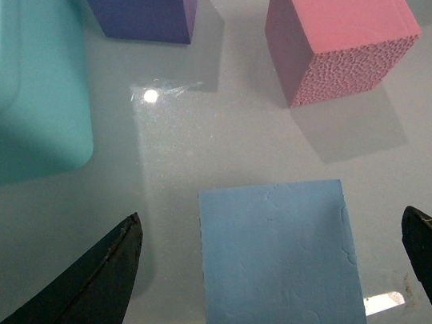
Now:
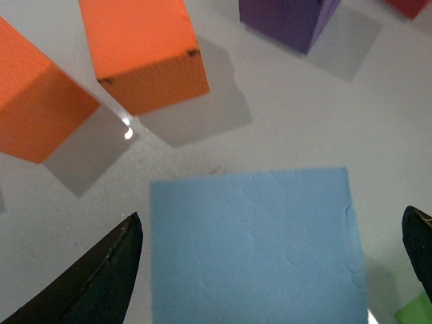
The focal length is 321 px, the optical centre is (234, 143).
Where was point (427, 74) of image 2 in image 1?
out of view
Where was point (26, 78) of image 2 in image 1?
out of view
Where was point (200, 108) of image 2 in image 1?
out of view
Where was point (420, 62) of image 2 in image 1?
out of view
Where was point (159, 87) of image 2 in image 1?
out of view
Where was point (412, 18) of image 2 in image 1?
out of view
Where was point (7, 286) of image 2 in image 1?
out of view
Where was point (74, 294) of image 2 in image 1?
on the gripper
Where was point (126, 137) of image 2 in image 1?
out of view
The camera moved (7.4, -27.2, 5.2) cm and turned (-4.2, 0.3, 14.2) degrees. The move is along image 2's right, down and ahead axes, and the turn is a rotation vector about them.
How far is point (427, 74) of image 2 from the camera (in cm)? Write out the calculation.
Same point in image 1: out of view, so can't triangulate
Depth ≈ 23.3 cm
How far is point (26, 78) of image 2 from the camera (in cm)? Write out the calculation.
Same point in image 1: out of view, so can't triangulate
Depth ≈ 16.9 cm
